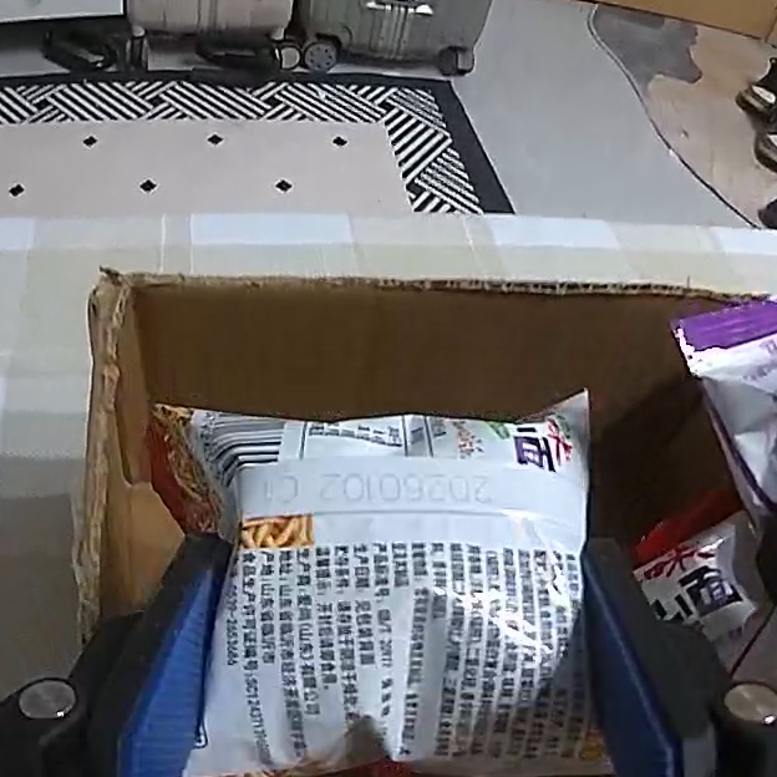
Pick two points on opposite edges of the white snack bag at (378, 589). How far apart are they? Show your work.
True size ~ 5.4 cm
Endpoints: (223, 595), (580, 583)
Size in pixels = sqrt((580 - 223)**2 + (595 - 583)**2) = 357 px
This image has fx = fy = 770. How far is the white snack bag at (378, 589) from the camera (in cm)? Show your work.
Distance from the camera = focal length * true size / size in pixels = 770 * 5.4 / 357 = 11.6 cm
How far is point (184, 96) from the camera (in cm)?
148.2
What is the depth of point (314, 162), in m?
1.406
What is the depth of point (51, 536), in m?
0.270
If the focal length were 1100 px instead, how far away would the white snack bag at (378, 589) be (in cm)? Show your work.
Distance from the camera = focal length * true size / size in pixels = 1100 * 5.4 / 357 = 16.6 cm
